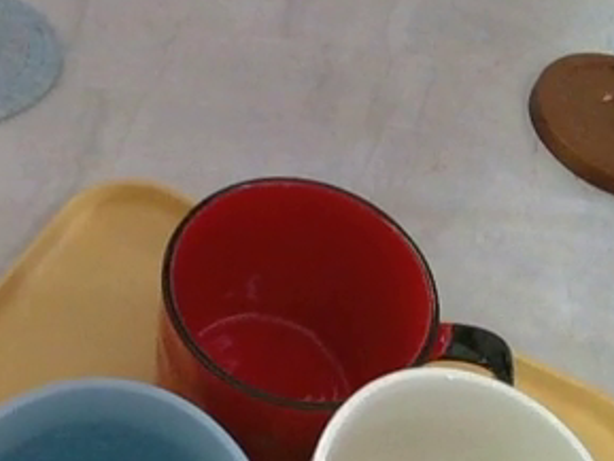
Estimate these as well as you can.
(1) Can you measure the point at (561, 379) to the point at (487, 149), in cm? Round it. Tell me briefly.
Solution: Straight line: 15 cm.
(2) how much further back is the point at (487, 149) compared to the point at (561, 379)
(in cm) Round it. Tell me briefly.
Solution: Something like 10 cm.
(3) Work out how far the point at (190, 130) is from the point at (385, 120). (in cm) Round it. Tell me briefly.
Solution: Just about 11 cm.
(4) Estimate how far the point at (137, 32) lies from the point at (451, 20) in the physical scene. (in cm) Round it. Tell me briefly.
Solution: Just about 20 cm.
(5) Is the point at (190, 130) less than 20 cm from the camera? True or false?
Solution: False
(6) How far is the point at (137, 32) from where the picture was taken, in cm? Round it. Answer in a sentence.
Solution: It's 46 cm away.
